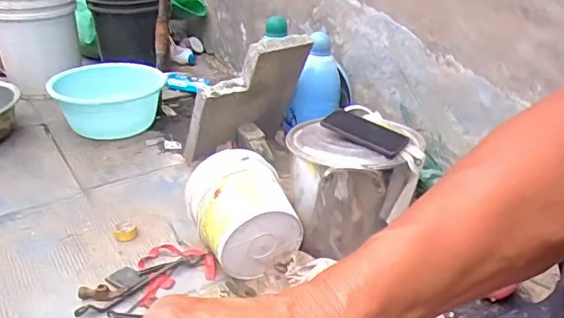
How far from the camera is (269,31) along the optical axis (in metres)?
1.55

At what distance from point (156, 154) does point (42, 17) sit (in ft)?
1.61

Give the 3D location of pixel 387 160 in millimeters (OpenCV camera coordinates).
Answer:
(193, 4, 930)

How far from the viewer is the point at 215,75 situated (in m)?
2.03

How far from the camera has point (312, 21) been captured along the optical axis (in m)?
1.51

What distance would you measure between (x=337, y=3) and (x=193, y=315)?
1.33 metres

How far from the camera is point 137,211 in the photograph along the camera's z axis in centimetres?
120.1

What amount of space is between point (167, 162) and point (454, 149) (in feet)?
2.51

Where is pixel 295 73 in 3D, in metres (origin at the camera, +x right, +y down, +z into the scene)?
(0.038, -0.231, 1.371)

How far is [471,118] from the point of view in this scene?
3.886 feet

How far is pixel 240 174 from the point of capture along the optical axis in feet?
3.32

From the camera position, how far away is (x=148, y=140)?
4.829 feet

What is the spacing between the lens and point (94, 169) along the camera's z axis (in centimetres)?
131.3

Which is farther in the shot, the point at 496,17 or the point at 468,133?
the point at 468,133

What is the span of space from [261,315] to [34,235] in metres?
1.01

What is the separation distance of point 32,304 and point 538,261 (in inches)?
35.65

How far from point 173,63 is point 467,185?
1.83 metres

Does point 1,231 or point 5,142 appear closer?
point 1,231

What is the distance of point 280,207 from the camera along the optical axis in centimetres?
96.7

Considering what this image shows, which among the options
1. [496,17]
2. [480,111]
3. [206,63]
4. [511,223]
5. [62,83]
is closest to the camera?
[511,223]

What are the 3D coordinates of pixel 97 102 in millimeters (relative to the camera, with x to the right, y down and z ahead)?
(-488, -148, 1342)

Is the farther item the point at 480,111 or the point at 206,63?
the point at 206,63

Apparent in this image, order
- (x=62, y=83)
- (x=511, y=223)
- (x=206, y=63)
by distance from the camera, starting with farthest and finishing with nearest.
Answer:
(x=206, y=63) → (x=62, y=83) → (x=511, y=223)
